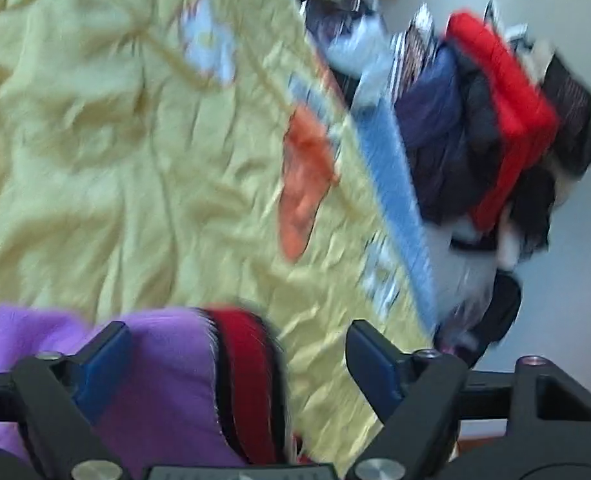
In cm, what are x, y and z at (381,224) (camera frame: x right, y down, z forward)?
(10.1, -1.8, 56.2)

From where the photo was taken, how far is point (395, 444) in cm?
6.8

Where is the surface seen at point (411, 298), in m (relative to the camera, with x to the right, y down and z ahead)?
(0.155, 0.078, 0.629)

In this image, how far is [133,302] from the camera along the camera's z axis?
204 mm

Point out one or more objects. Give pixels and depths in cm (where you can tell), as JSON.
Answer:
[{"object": "purple garment", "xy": [155, 406]}, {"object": "yellow bedspread", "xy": [20, 77], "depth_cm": 16.8}]

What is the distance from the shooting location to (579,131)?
4.549 ft

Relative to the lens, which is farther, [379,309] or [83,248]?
[379,309]

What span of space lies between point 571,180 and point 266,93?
1.66m

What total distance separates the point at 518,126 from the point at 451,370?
1.37 m

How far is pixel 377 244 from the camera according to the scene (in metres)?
0.54

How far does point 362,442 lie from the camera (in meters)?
0.41

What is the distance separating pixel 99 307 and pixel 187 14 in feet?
0.68

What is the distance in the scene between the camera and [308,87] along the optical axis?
0.46 meters

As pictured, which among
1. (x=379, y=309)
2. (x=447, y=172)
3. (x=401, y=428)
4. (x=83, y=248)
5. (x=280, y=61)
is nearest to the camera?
(x=401, y=428)

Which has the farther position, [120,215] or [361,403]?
[361,403]

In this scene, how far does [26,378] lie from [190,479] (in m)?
0.05

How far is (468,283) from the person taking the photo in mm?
1586

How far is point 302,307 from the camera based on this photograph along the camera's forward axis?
1.177 feet
